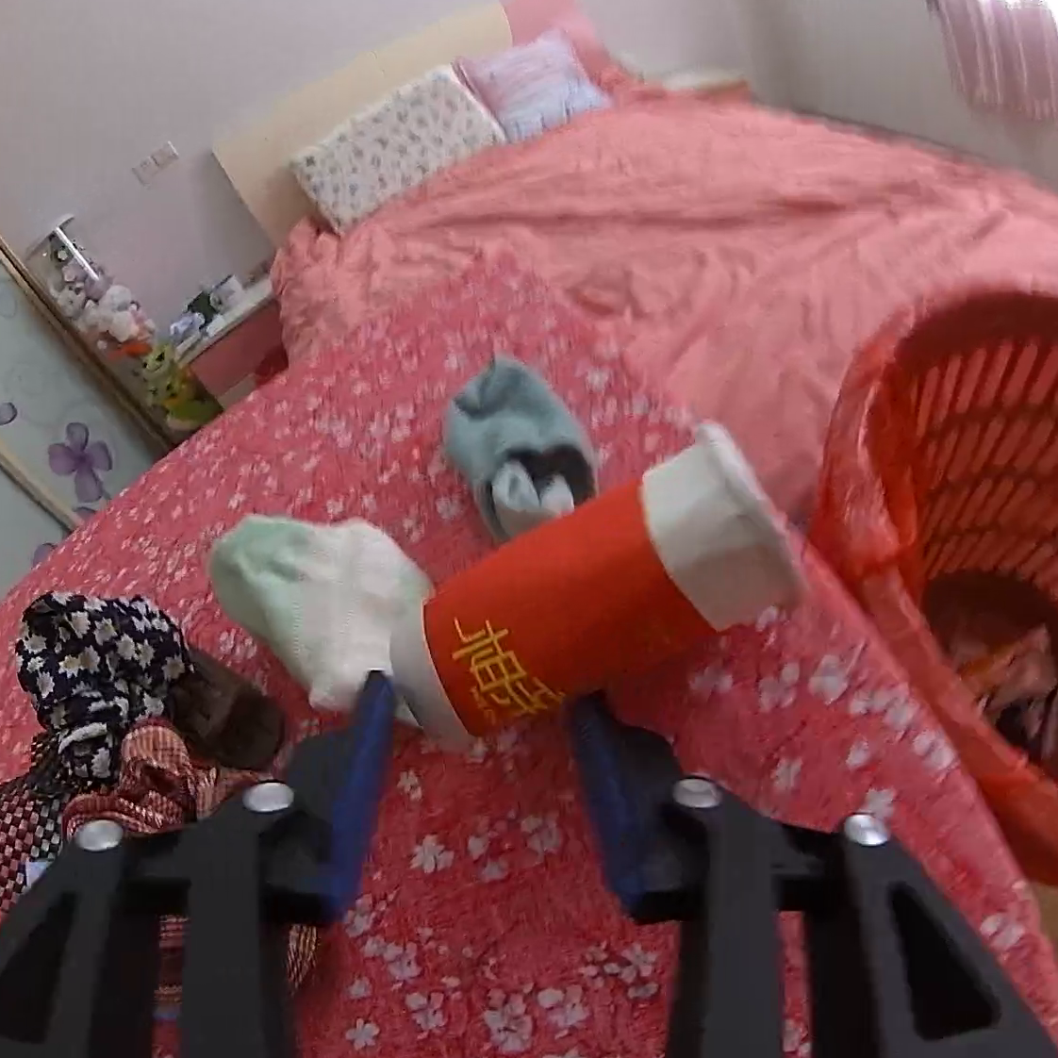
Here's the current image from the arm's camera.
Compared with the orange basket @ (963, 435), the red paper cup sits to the left in the photo.
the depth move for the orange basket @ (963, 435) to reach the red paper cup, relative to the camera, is closer
